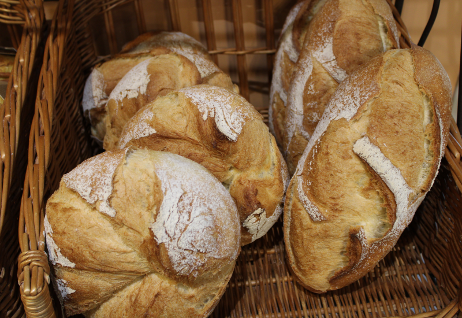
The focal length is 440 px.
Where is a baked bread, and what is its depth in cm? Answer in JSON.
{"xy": [367, 167], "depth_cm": 44.3}
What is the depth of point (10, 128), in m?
0.432
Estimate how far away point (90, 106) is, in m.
0.612
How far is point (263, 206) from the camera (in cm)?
49.6
